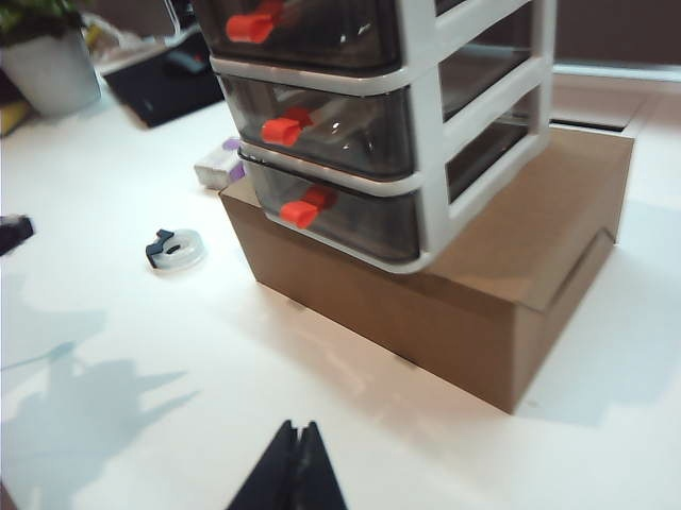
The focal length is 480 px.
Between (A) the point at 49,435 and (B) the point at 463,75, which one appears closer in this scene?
(B) the point at 463,75

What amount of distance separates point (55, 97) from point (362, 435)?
879 millimetres

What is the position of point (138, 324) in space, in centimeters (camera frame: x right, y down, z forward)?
(-17.3, 5.9, 40.5)

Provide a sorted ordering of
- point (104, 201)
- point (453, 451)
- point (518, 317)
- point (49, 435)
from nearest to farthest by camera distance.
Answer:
point (518, 317) < point (453, 451) < point (49, 435) < point (104, 201)

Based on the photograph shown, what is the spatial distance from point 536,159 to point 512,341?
13.4 cm

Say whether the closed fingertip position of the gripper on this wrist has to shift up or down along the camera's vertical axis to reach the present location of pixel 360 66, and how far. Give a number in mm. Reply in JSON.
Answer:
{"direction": "up", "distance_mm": 116}

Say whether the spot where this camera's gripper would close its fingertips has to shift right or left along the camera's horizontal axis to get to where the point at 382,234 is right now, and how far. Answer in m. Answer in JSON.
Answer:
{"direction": "right", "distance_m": 0.028}

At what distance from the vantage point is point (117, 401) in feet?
1.133

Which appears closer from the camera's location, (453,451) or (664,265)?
(453,451)

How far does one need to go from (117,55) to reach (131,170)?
2.192 ft

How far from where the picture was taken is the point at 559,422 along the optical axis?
0.896ft

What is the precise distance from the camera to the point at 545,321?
0.278 meters

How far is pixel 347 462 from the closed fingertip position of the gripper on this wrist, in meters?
0.201

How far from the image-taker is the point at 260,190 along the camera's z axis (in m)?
0.310

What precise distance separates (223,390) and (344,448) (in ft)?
0.324

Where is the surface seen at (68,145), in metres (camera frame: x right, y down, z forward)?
(-0.436, -0.170, 0.763)

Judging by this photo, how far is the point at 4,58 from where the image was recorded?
820mm

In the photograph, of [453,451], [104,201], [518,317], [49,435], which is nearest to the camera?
[518,317]

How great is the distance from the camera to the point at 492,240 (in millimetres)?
265

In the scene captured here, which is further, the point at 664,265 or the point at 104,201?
the point at 104,201

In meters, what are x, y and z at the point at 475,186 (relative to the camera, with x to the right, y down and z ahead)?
(0.074, -0.039, 0.280)

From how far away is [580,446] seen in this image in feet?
0.855

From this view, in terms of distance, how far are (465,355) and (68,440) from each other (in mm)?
269

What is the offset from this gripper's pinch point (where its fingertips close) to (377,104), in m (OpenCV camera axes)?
(0.022, -0.101, 0.113)

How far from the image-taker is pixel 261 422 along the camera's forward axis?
0.310 metres

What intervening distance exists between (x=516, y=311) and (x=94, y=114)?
861 millimetres

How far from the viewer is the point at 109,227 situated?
53.9 centimetres
